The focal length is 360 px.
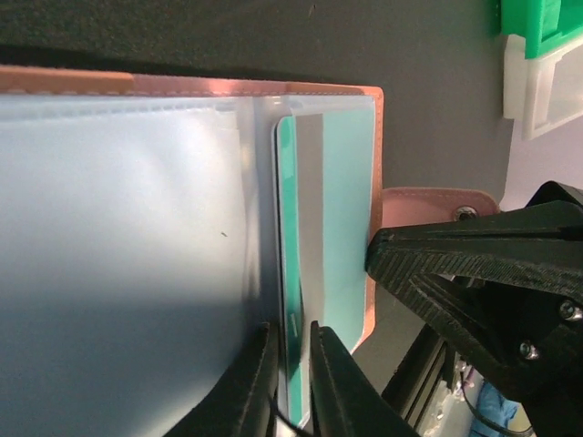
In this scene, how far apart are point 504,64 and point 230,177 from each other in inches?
15.77

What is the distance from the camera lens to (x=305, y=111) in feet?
0.310

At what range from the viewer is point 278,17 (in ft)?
0.287

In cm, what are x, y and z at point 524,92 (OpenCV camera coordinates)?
(23.7, -13.2, 36.1)

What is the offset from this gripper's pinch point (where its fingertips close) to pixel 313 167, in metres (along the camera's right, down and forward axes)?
(0.005, -0.048, 0.005)

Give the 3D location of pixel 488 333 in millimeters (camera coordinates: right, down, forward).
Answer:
(75, 43, 135)

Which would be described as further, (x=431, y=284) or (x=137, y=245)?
(x=431, y=284)

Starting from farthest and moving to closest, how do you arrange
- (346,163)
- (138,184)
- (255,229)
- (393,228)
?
(393,228)
(346,163)
(255,229)
(138,184)

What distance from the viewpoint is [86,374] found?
61 mm

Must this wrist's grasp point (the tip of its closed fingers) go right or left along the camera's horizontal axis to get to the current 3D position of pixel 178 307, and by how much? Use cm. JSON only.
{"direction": "left", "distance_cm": 2.4}

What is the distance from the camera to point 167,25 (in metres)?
0.064

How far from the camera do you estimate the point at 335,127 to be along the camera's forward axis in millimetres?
107

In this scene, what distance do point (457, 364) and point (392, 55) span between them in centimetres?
30.4

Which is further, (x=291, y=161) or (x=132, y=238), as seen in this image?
(x=291, y=161)

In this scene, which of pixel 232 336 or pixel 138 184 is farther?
pixel 232 336

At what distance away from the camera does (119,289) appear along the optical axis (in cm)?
6.3

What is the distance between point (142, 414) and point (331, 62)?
0.105m

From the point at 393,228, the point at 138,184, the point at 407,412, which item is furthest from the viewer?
the point at 407,412

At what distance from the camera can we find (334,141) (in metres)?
0.107

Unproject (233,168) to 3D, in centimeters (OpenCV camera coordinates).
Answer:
(-1.3, -1.2, 7.9)

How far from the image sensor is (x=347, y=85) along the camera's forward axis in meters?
0.119

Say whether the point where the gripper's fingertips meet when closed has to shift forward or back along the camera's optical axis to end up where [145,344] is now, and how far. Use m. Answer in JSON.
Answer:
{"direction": "back", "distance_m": 0.026}

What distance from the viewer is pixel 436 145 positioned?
216 mm

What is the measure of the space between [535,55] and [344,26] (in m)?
0.295

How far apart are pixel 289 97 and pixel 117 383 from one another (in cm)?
7.4

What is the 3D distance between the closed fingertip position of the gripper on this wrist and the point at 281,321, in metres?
0.009

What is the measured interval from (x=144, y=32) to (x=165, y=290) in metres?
0.048
